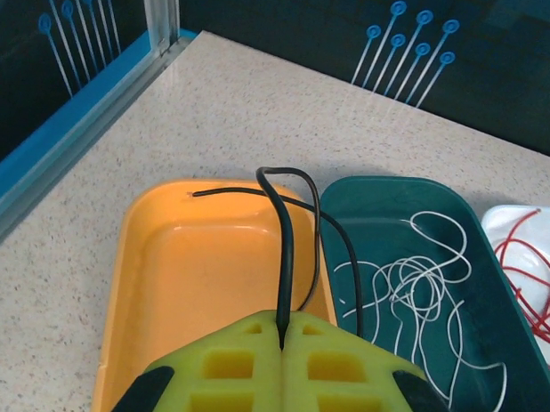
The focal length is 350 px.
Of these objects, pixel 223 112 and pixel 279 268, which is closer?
pixel 279 268

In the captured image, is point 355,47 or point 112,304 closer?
point 112,304

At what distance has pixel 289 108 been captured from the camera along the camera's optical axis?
49.2 centimetres

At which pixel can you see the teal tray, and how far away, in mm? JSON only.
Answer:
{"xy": [384, 190], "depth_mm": 364}

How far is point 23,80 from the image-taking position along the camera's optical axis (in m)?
0.364

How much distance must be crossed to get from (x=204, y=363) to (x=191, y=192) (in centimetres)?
26.0

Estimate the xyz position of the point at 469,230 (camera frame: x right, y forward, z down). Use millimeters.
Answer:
(195, 343, 24)

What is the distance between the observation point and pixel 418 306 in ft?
1.132

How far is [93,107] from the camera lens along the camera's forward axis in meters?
0.441

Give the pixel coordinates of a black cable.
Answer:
(287, 232)

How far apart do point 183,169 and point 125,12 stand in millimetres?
267

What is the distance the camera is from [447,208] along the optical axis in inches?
14.36

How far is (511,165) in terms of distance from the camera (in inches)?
20.01

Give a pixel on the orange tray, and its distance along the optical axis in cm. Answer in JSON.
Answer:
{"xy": [145, 286], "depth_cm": 30.7}

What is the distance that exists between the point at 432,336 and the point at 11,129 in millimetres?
486

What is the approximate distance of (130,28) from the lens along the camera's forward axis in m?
0.507

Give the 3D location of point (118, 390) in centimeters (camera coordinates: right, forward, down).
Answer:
(-10.8, 23.8, 12.7)

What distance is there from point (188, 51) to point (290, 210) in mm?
342

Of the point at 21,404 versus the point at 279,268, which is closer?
the point at 21,404

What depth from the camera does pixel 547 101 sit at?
485 mm
